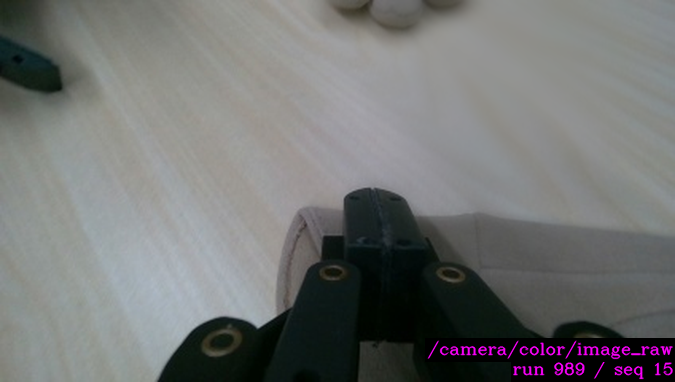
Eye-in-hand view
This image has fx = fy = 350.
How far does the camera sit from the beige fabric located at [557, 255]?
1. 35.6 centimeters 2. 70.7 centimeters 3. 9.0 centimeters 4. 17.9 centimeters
3.
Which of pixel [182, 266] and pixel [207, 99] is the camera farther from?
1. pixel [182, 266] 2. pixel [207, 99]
2.
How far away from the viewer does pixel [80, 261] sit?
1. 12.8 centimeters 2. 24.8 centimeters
1.
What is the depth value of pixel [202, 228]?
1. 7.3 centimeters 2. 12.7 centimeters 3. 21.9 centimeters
2.
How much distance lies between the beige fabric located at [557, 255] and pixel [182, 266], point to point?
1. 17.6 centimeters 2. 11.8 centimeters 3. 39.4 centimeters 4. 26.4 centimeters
2.
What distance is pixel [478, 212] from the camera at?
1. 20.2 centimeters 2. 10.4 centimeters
2.
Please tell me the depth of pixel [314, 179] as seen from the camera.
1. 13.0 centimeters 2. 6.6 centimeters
1.
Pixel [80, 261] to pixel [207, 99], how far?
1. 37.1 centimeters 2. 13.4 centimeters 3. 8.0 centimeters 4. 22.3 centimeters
3.
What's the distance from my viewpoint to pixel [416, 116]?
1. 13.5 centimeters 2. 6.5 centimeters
1.
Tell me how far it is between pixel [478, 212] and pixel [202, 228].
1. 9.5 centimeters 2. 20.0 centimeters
1.
